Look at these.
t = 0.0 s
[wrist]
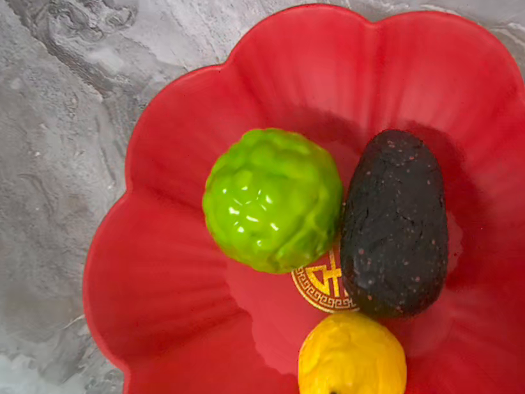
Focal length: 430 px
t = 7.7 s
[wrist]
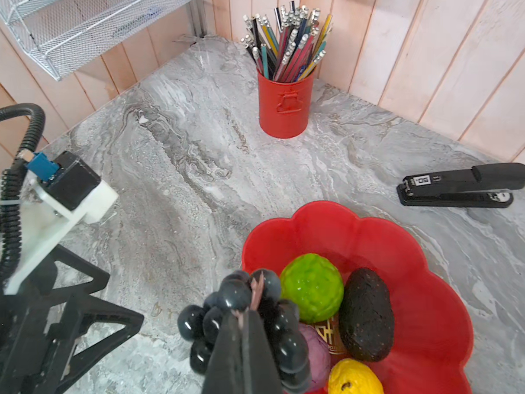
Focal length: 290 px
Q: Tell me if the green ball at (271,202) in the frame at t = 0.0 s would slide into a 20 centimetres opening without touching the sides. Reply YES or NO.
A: YES
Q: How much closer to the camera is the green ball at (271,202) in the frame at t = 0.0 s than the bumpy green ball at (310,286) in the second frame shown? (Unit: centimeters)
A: 11.7
